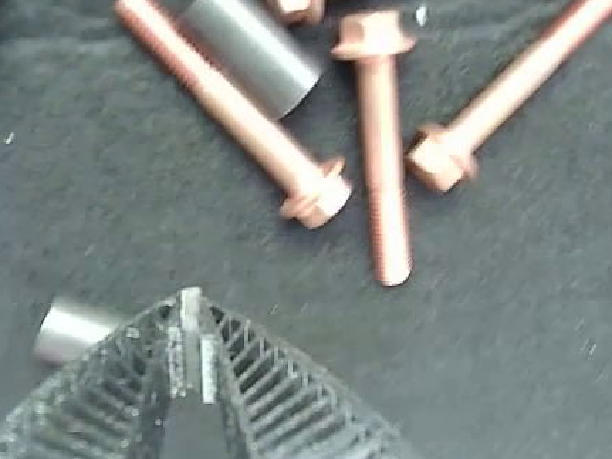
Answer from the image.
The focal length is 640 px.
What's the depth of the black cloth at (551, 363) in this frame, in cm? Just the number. 19.8
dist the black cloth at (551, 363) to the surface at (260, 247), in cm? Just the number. 9.4
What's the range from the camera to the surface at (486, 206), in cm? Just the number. 18.1
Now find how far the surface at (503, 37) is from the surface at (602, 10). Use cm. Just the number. 2.3
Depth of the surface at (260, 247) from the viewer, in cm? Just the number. 17.3
